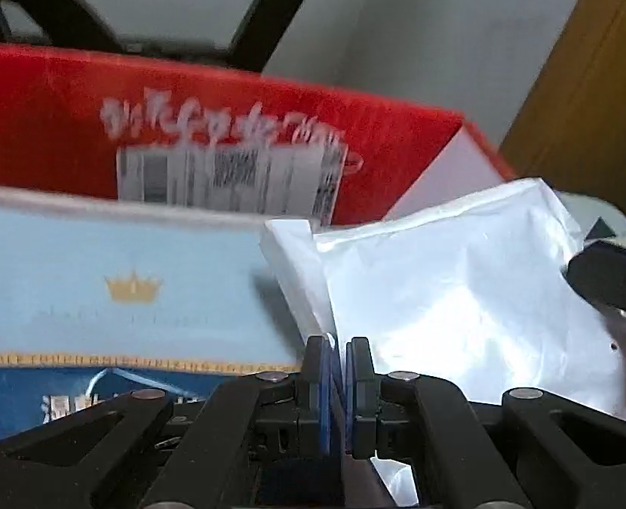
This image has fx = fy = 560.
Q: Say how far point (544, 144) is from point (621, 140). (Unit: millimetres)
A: About 141 mm
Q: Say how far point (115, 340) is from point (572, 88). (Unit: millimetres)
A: About 610 mm
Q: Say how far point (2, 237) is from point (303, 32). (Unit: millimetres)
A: About 1027 mm
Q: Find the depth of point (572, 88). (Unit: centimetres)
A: About 60.3 cm
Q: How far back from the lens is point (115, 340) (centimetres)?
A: About 17.9 cm
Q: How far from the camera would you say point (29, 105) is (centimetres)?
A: About 24.8 cm
